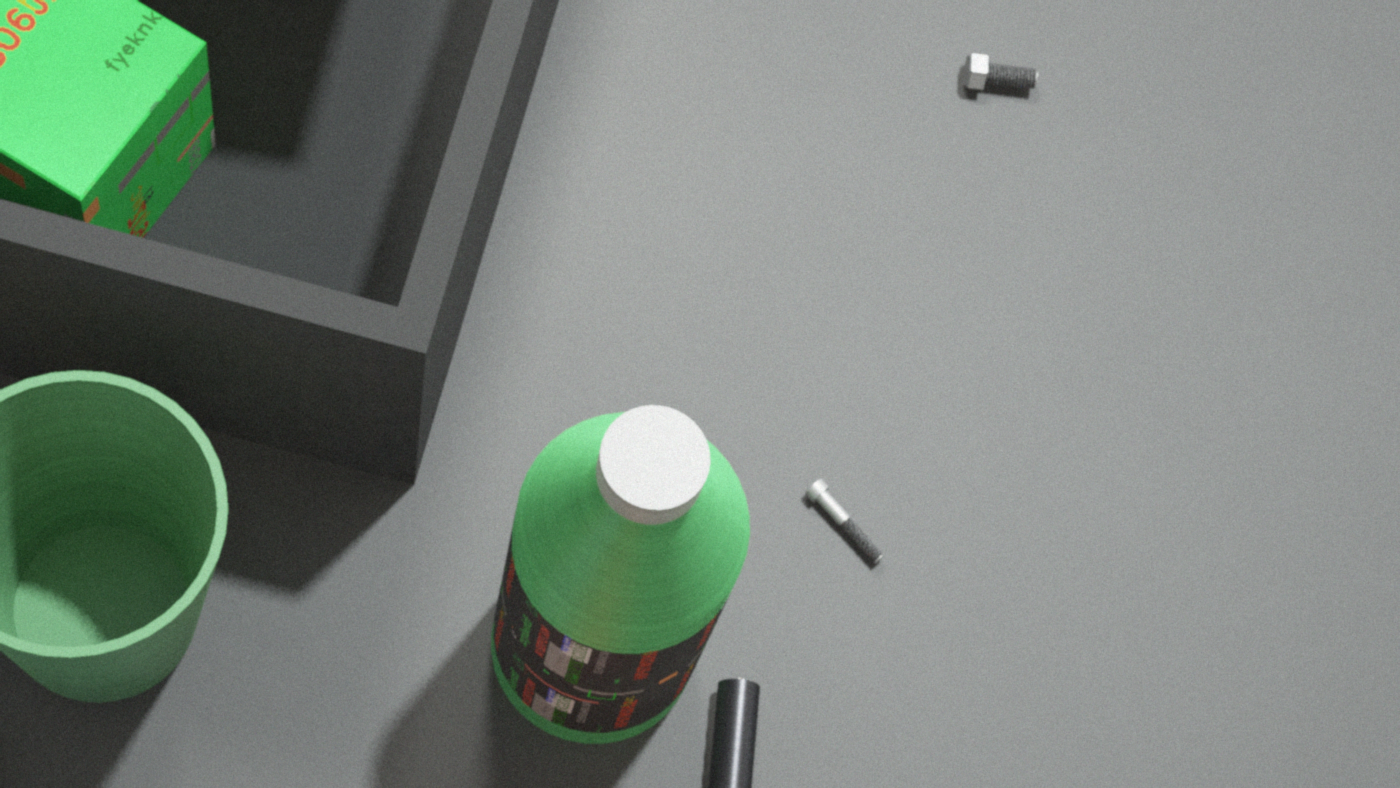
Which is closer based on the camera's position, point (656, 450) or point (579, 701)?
point (656, 450)

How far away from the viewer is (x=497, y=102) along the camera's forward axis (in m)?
0.828

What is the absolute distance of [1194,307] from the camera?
38.13 inches

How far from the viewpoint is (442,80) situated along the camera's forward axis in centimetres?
95.9

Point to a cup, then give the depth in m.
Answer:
[103, 532], 0.881 m

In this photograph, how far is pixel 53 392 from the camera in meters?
0.799

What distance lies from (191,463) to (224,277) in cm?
5.9

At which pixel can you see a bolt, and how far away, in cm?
(843, 519), 91.4 cm

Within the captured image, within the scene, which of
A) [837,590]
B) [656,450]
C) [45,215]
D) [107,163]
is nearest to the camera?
[656,450]

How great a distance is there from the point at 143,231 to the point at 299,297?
5.67 inches

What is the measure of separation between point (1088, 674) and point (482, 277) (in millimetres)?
252

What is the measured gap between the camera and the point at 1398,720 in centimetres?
92.1

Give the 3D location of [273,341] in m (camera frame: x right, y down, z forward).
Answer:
(-0.131, -0.016, 0.815)

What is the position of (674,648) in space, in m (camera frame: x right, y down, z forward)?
(-0.008, 0.075, 0.785)

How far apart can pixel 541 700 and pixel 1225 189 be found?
1.087 ft

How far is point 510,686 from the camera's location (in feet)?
2.850

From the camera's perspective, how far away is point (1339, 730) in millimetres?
916

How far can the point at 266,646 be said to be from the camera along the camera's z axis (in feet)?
2.883

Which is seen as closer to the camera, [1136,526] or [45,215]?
[45,215]
